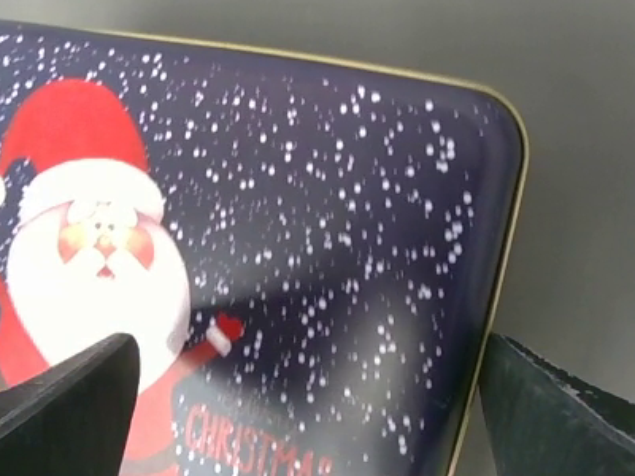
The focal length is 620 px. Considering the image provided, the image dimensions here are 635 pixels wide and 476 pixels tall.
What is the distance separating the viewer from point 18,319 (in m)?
0.183

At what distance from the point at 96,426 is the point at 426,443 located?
7.0cm

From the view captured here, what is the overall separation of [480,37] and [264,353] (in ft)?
0.345

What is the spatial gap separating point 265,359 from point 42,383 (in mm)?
56

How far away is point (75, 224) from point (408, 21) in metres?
0.112

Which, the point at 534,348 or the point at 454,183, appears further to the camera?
the point at 534,348

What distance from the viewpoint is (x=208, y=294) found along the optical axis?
15.6 cm

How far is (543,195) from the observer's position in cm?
16.9

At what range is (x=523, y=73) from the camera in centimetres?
17.0

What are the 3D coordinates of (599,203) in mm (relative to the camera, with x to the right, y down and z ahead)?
(74, -9, 162)

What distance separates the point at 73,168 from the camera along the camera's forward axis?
17.1 cm

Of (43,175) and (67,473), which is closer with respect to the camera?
(67,473)

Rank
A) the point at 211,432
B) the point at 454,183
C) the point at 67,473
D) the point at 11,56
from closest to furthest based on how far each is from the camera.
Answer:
the point at 67,473
the point at 454,183
the point at 211,432
the point at 11,56

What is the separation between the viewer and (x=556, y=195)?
6.58 inches

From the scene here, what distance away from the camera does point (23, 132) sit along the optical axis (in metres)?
0.178

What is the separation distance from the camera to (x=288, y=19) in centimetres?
20.8

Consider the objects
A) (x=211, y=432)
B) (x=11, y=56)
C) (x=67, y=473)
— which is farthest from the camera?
(x=11, y=56)

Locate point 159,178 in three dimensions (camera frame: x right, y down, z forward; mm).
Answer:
(-40, -15, 160)

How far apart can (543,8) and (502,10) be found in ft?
0.036

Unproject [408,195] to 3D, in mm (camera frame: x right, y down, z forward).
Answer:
(19, -9, 133)

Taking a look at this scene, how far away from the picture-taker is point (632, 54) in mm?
156

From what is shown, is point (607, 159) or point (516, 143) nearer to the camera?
point (516, 143)

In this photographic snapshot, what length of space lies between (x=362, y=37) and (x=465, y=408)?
11.6 centimetres
